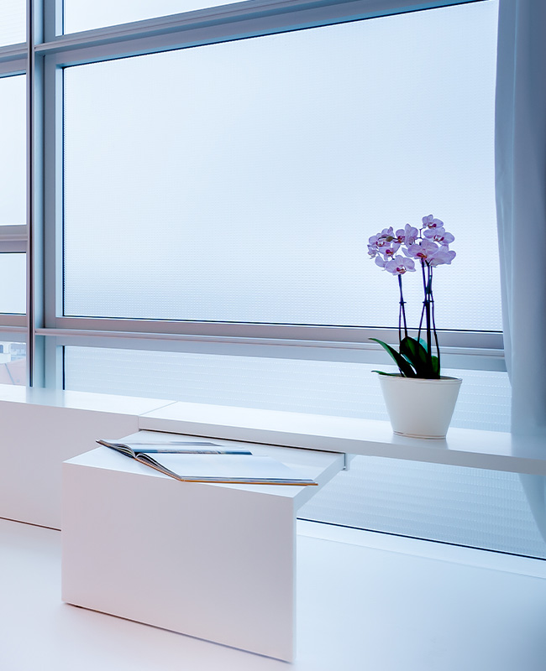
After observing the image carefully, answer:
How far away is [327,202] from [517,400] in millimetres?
779

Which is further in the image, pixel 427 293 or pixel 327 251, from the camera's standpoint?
pixel 327 251

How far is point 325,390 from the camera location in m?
1.75

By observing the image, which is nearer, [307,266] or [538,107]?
[538,107]

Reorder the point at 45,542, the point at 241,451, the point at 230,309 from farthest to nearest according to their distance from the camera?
the point at 230,309 > the point at 45,542 > the point at 241,451

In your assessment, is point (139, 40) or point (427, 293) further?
point (139, 40)

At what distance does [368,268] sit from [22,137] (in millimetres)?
1427

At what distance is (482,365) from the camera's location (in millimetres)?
1557

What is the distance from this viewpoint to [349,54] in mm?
1689

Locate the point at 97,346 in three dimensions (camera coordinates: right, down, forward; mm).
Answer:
(-619, 40, 2031)

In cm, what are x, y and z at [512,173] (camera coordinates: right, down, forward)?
(58, -39, 138)

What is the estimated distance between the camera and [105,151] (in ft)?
6.57

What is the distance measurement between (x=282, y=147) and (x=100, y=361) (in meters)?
0.97

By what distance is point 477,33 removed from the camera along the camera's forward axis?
1.55 m

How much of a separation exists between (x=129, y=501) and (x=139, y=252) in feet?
3.34

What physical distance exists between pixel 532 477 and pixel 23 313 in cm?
180

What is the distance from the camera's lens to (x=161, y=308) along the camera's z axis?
76.5 inches

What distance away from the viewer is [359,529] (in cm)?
170

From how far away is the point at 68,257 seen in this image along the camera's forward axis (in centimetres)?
210

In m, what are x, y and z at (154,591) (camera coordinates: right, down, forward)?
(-0.24, 0.51, 1.15)

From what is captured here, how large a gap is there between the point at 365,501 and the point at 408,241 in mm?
789

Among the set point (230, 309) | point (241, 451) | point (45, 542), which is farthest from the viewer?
point (230, 309)

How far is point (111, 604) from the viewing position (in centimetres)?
120
